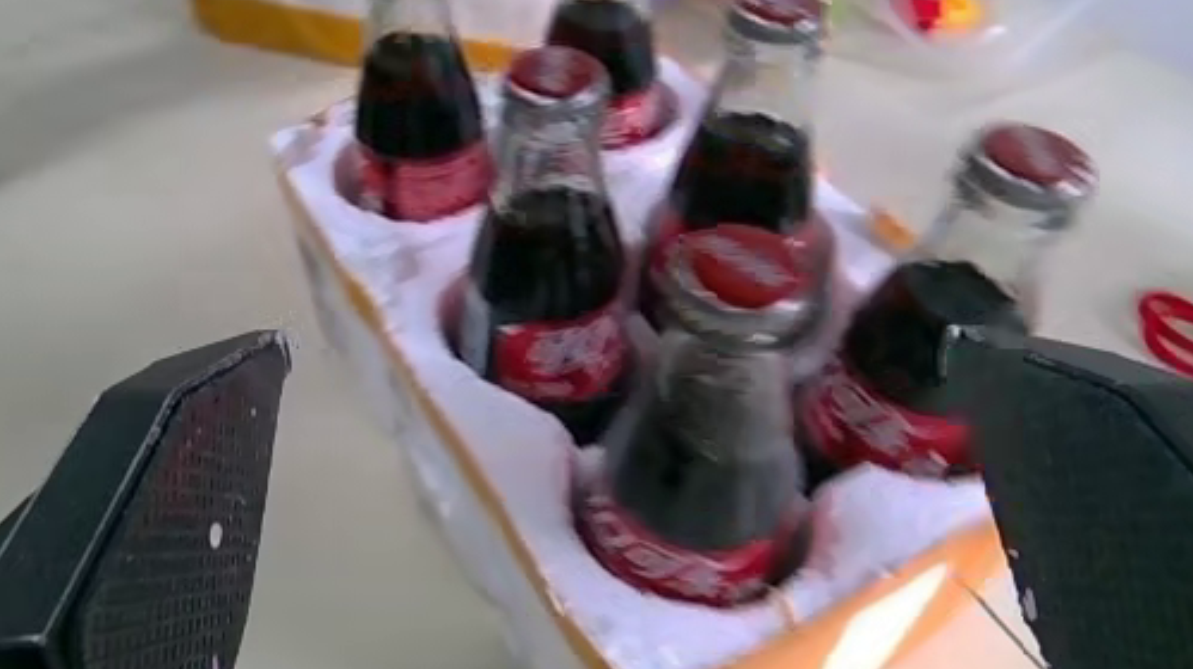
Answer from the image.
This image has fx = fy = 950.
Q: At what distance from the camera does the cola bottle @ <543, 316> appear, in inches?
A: 10.5 in.
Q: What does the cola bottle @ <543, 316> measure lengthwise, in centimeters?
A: 10.2 cm.
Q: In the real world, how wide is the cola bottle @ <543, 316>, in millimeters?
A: 42 mm.
